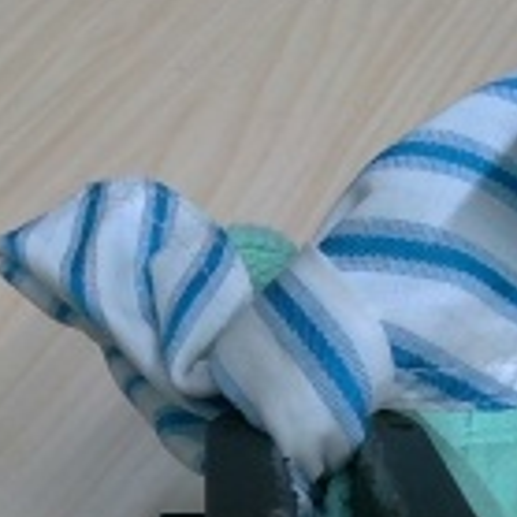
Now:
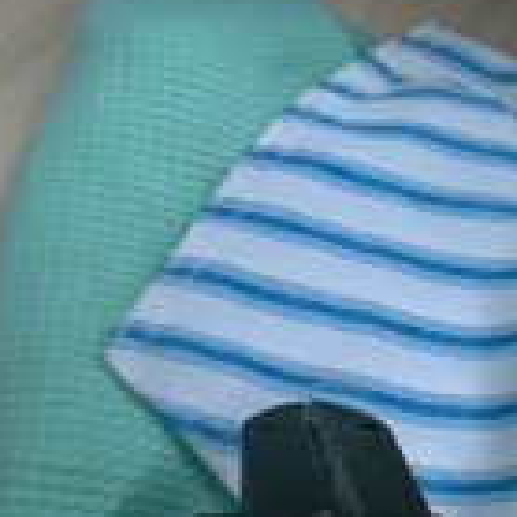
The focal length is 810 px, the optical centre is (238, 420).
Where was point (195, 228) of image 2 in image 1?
out of view
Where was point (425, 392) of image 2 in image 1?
out of view
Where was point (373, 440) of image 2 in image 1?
on the gripper
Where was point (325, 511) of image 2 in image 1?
on the gripper
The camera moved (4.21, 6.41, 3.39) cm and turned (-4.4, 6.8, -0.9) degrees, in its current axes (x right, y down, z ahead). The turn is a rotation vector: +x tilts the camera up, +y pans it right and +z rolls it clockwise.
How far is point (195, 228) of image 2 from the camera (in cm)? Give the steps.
Match in image 1: out of view, so can't triangulate
Estimated depth ≈ 15.6 cm
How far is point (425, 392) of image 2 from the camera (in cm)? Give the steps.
Match in image 1: out of view, so can't triangulate
Estimated depth ≈ 15.6 cm
